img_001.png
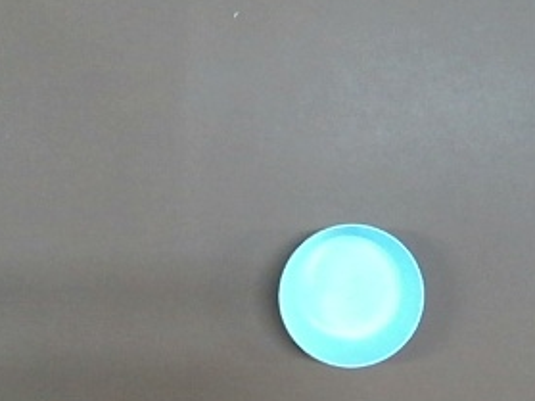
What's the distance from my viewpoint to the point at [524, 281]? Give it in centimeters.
approximately 64.5 centimeters
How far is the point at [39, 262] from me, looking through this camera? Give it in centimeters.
approximately 66.5 centimeters
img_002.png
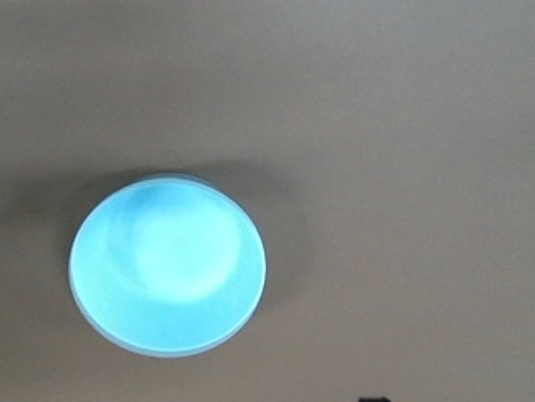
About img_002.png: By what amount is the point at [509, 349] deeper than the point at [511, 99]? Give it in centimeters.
approximately 7.3 centimeters
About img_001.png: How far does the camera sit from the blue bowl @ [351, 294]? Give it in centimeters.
approximately 64.7 centimeters
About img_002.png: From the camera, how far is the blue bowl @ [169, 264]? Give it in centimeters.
approximately 42.7 centimeters
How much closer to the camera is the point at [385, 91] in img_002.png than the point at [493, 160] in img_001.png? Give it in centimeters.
23.9 centimeters
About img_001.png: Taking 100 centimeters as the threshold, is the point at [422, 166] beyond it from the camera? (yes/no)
no
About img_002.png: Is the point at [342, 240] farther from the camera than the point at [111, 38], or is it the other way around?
the point at [342, 240]
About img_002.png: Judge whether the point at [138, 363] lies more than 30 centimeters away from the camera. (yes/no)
yes
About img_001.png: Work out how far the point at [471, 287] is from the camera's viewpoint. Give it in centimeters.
approximately 64.8 centimeters
